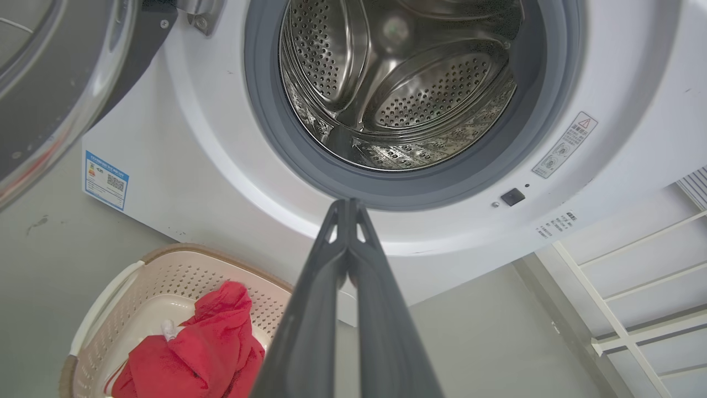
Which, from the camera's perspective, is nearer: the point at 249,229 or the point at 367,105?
the point at 249,229

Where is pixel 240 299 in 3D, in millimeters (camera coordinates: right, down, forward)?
(-185, 178, 450)

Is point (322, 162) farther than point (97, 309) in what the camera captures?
Yes

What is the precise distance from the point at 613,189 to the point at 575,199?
40 millimetres

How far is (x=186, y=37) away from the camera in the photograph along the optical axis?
11.20 inches

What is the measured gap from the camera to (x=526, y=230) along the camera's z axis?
0.365 m

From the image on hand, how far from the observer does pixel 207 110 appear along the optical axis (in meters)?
0.337

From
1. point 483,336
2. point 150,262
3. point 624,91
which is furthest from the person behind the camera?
point 483,336

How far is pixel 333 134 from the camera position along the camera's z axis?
690mm

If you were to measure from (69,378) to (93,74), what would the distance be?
287 mm

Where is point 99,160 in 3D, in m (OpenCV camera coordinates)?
(-0.375, -0.047, 0.394)

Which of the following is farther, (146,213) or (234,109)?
(146,213)

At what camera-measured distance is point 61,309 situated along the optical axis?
1.208 feet

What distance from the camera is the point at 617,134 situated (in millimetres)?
275

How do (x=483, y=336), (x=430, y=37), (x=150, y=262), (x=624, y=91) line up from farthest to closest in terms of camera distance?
(x=483, y=336) → (x=430, y=37) → (x=150, y=262) → (x=624, y=91)

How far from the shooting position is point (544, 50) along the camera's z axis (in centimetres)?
25.2

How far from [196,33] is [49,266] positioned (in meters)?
0.414

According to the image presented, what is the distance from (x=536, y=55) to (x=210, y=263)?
0.504 metres

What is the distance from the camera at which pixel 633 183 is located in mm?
299

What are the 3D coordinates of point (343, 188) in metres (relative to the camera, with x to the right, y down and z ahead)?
(-0.012, -0.005, 0.387)

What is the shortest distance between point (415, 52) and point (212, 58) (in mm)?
461

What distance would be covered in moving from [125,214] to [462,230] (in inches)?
22.32

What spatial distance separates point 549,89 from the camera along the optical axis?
0.873 feet
